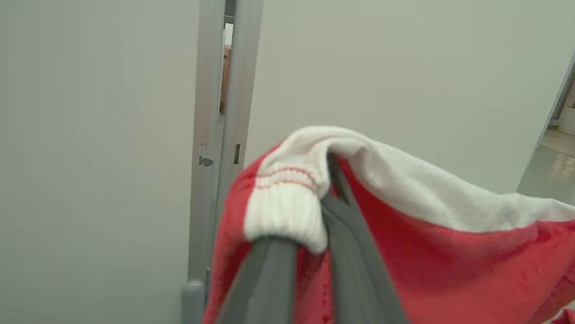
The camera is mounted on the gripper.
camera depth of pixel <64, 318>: 493 mm.
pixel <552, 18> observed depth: 684 mm.
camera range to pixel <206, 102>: 442 mm.
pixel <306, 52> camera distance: 468 mm.
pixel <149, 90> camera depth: 404 mm.
